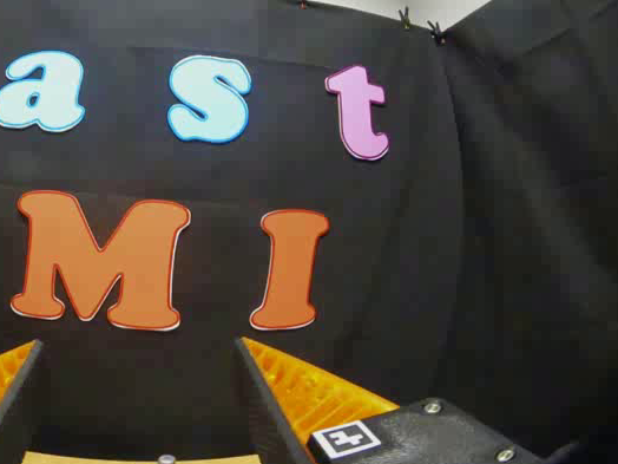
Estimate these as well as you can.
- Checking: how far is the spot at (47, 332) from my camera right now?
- 63.5 cm
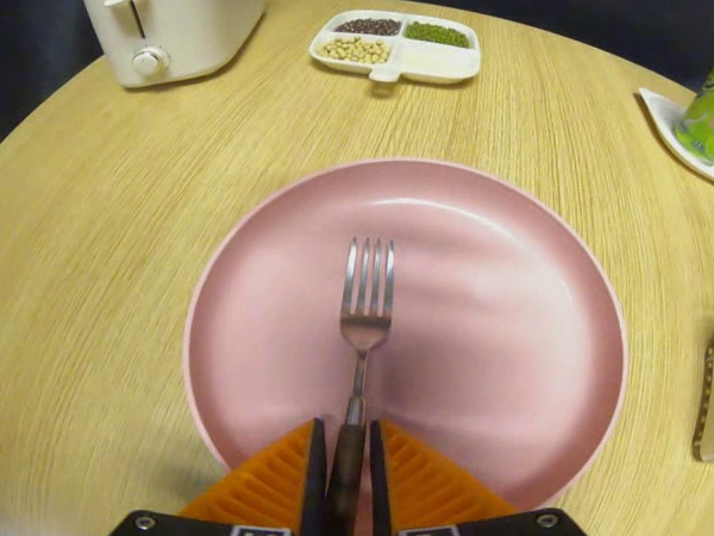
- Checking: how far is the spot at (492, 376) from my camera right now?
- 17.3 cm
